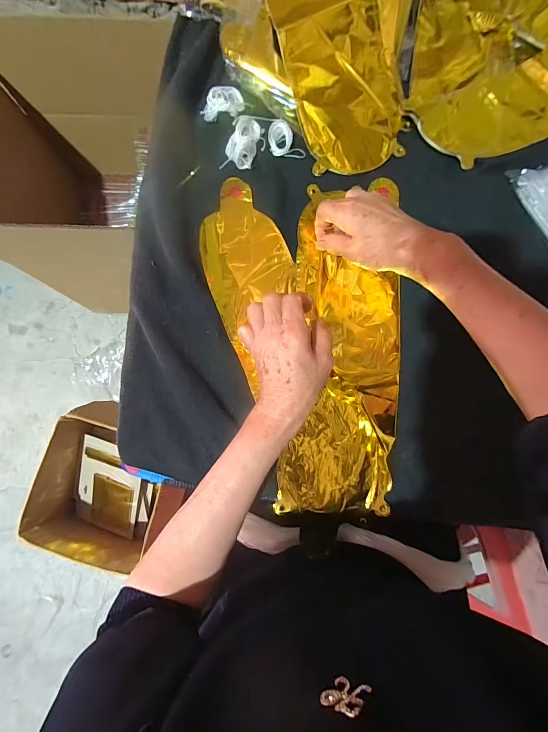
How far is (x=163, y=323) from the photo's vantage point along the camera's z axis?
1.244ft

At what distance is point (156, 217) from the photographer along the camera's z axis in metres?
0.386

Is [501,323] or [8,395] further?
[8,395]

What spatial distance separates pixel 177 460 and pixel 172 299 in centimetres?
18.9

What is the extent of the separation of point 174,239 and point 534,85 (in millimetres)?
516

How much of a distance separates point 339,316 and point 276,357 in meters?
0.113

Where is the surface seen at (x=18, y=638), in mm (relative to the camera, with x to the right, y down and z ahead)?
(-750, 798, 931)

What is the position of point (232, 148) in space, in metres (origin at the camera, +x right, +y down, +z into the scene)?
(-0.050, -0.264, 0.386)

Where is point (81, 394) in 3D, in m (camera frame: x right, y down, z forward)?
(-0.638, 0.093, 1.049)

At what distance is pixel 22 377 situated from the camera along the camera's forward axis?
105.1 centimetres

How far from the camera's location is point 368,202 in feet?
1.062

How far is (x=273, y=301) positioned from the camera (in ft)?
1.123

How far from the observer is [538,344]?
0.841 feet

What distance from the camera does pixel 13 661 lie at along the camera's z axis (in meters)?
0.921

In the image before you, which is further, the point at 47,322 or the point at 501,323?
the point at 47,322

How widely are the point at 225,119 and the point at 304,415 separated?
15.36 inches

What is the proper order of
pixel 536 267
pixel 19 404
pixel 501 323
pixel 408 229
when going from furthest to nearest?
pixel 19 404
pixel 536 267
pixel 408 229
pixel 501 323

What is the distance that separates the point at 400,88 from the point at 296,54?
0.139m

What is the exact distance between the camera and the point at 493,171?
406 mm

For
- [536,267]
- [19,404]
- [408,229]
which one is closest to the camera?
[408,229]

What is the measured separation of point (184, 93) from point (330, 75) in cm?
18.8

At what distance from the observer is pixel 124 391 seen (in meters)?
0.368
